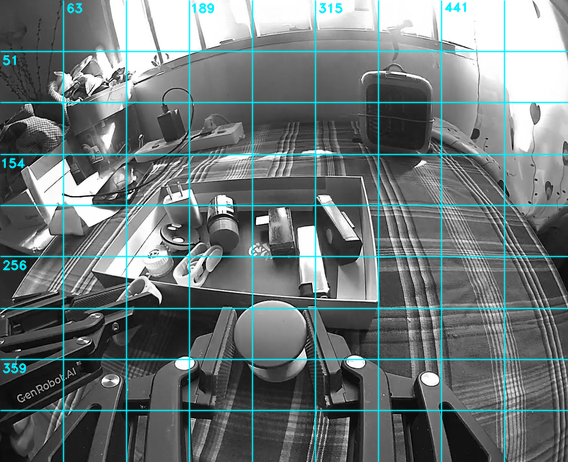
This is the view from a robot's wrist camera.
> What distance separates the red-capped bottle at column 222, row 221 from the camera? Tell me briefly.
Depth: 8.6 in.
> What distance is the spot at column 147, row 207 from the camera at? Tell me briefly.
Roughly 10.5 in from the viewpoint.
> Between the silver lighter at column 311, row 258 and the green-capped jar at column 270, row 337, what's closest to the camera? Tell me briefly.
The green-capped jar is closer.
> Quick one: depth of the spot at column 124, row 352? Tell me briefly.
Estimated at 6.2 in.
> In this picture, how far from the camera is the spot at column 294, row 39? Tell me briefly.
17.5 in, roughly.
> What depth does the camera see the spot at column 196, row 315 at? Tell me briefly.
7.1 in.
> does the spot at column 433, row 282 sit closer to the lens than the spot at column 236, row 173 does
yes
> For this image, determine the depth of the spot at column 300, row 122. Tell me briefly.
About 21.2 in from the camera.
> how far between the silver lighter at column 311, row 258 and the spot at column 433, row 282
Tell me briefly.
Around 4.2 in, point to point.
